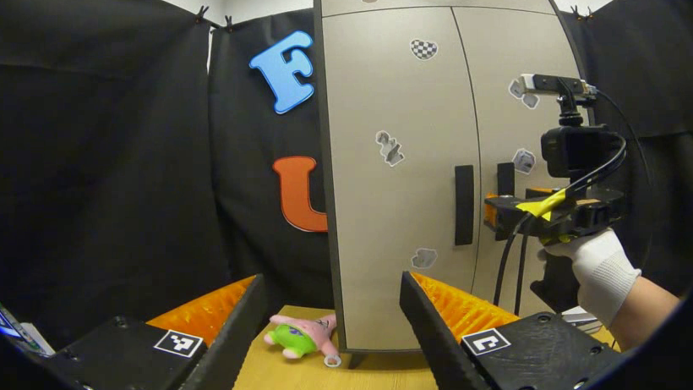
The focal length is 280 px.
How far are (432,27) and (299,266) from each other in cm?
96.7

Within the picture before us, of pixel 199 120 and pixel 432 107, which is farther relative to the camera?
pixel 199 120

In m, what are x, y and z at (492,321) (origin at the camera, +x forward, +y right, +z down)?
(0.093, 0.062, 0.065)

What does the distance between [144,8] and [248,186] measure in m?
0.885

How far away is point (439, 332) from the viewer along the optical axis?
95mm

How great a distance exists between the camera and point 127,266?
0.584 m

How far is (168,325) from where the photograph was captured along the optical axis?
0.084 meters

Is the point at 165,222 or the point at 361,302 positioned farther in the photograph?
the point at 165,222

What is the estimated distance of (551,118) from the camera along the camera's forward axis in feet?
1.224

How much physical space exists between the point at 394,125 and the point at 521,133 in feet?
0.770

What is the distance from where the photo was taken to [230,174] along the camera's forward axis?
0.967m

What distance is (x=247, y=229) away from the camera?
1.001 metres

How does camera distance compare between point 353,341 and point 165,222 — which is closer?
point 353,341

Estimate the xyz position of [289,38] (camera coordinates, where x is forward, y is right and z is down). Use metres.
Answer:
(0.847, -0.217, -0.665)

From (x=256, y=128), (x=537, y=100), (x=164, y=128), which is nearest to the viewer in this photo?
(x=537, y=100)

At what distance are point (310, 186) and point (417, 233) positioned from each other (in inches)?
21.23

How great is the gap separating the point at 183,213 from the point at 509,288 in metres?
0.960

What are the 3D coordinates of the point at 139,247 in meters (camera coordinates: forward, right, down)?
(0.631, -0.620, 0.206)

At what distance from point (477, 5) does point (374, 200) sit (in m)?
0.498

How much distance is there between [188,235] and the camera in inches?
32.30

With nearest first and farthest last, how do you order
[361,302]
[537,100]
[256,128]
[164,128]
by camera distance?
[537,100] → [361,302] → [164,128] → [256,128]

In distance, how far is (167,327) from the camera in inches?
3.21

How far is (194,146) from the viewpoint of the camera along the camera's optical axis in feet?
2.780
